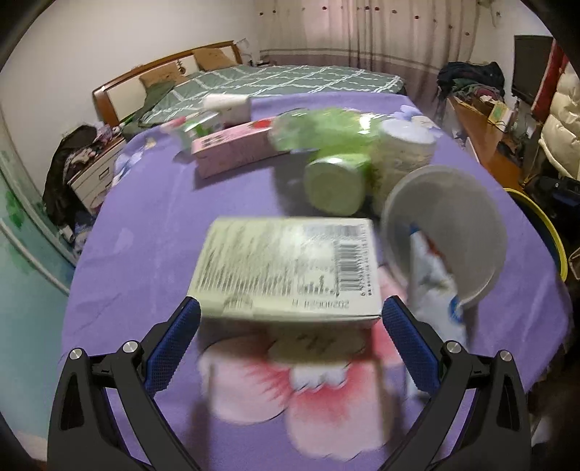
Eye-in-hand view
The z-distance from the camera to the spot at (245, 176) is 254 millimetres.
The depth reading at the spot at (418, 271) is 127 millimetres.
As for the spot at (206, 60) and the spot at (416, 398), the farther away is the spot at (206, 60).
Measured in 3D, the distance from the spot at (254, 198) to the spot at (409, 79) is 2982 millimetres.
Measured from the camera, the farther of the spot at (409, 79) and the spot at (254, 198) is the spot at (409, 79).
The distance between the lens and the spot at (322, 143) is 171 millimetres.
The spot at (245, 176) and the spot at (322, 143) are 114 millimetres apart.
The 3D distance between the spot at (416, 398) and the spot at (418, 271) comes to 86 millimetres.
